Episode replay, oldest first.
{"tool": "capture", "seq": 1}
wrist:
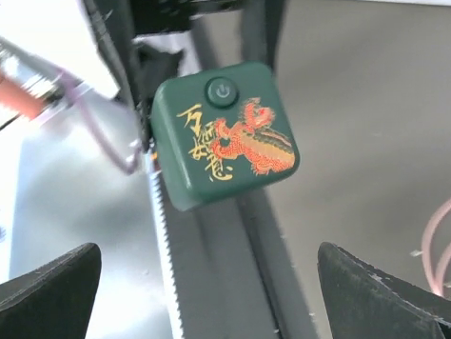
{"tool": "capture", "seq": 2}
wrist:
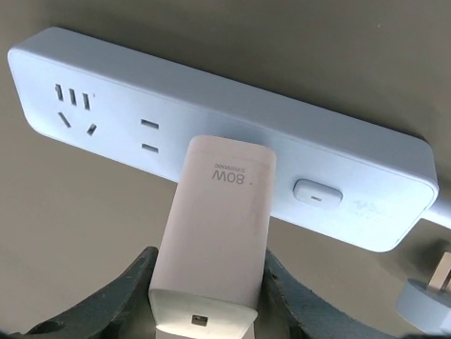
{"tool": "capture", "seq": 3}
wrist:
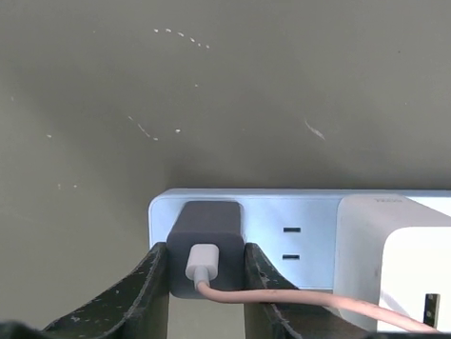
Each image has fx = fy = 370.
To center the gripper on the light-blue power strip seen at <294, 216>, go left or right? Right
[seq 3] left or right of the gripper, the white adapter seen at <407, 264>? Right
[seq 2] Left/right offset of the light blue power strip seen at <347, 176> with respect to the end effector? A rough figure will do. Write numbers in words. Right by two inches
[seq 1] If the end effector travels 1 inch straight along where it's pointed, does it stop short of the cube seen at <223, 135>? Yes
